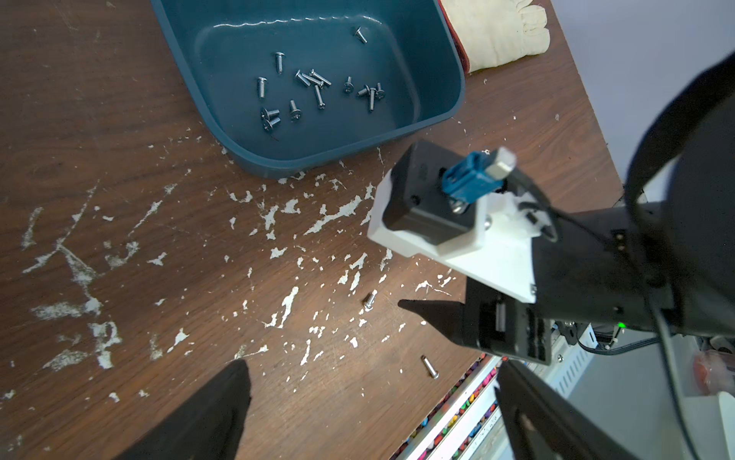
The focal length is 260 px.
[request] How much more remote from the camera is the spot at (106, 117) than the spot at (487, 166)?
[reply] 0.110 metres.
[request] Work out whether the spot at (347, 254) or the spot at (603, 70) is the more distant one.
[reply] The spot at (603, 70).
[request] What's the distance from my viewpoint to the spot at (459, 102)?
[reply] 0.253 metres.
[request] the spot at (480, 333) vs the spot at (434, 294), which is further away
[reply] The spot at (434, 294).
[request] Estimate how far the spot at (487, 166) lies from the spot at (434, 294) in the physical scene.
[reply] 0.234 metres.
[request] Work out how far the spot at (603, 70) is from the spot at (459, 102).
[reply] 0.468 metres.
